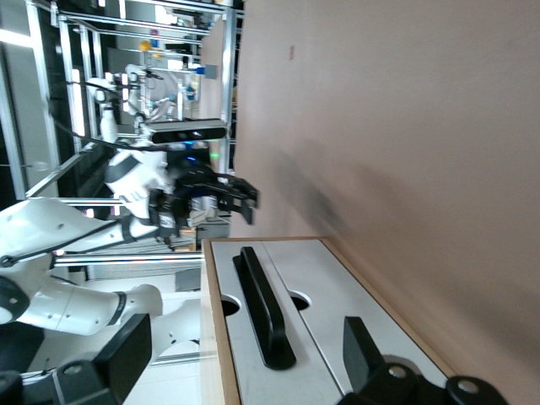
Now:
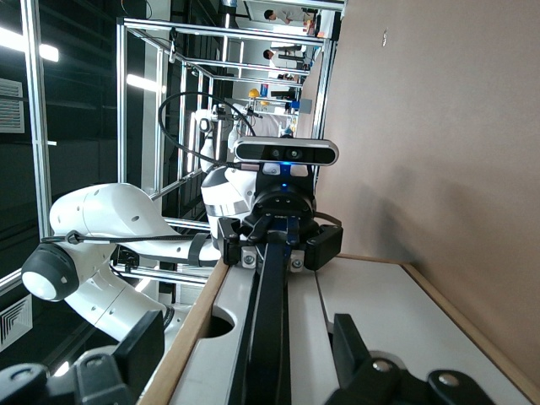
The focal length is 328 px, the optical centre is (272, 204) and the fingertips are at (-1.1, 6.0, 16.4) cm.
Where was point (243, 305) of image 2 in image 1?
[238, 290]
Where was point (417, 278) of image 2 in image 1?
[332, 251]
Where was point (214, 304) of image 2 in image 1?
[220, 293]
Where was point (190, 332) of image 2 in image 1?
[219, 314]
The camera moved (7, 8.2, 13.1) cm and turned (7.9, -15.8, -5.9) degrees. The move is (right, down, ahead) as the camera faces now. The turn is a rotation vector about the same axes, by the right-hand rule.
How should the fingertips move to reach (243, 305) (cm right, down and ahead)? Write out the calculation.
Match in image 1: (238, 290)
Lens distortion: small
With the camera's turn undone = (238, 290) rotated by (-7.9, 15.8, 5.9) degrees = (318, 342)
Shift in x = 318 - 243 = 75 px
Pixels from centre = 318 - 272 = 46 px
Depth = (focal length × move right - pixels from centre × move ahead) / shift = (328 × 7 - 46 × 13.1) / 75 = (2296 - 602.6) / 75 = 1693.4 / 75 = 22.6 cm
Right of the camera = (x - centre x) × depth / focal length = (243 - 272) × 22.6 / 328 = -2.0 cm
Down from the camera = (y - centre y) × depth / focal length = (305 - 204) × 22.6 / 328 = 7.0 cm
From the fingertips = (right, down, depth) - fingertips = (-2.0, 7.0, 22.6) - (-1.1, 6.0, 16.4) = (-0.9, 1.0, 6.2) cm
Between the fingers? no
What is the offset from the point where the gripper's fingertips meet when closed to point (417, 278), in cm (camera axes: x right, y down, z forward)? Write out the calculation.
Match in image 1: (332, 251)
Lens distortion: small
With the camera's turn undone = (332, 251) rotated by (-7.9, 15.8, 5.9) degrees = (428, 317)
Shift in y = 317 - 278 = 39 px
Pixels from centre = 317 - 204 = 113 px
Depth = (focal length × move down - pixels from centre × move ahead) / shift = (328 × 8.2 - 113 × 13.1) / 39 = (2689.6 - 1480.3) / 39 = 1209.3 / 39 = 31.0 cm
Right of the camera = (x - centre x) × depth / focal length = (417 - 272) × 31.0 / 328 = 13.7 cm
Down from the camera = (y - centre y) × depth / focal length = (278 - 204) × 31.0 / 328 = 7.0 cm
From the fingertips = (right, down, depth) - fingertips = (13.7, 7.0, 31.0) - (-1.1, 6.0, 16.4) = (14.8, 1.0, 14.6) cm
Between the fingers? no
